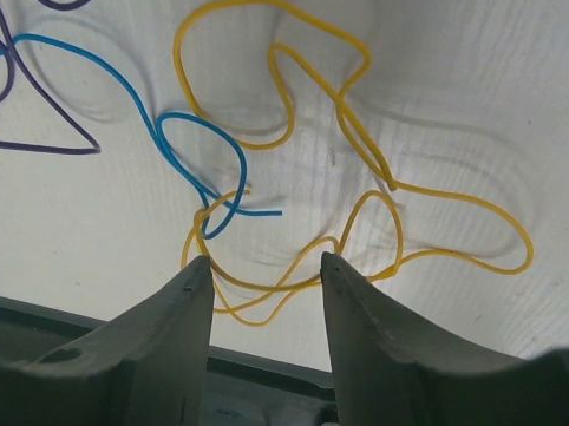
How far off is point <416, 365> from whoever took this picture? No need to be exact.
Approx. 0.06 m
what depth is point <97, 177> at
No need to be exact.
Approx. 0.19 m
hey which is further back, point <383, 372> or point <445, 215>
Point <445, 215>
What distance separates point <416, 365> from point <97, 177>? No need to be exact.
Approx. 0.16 m
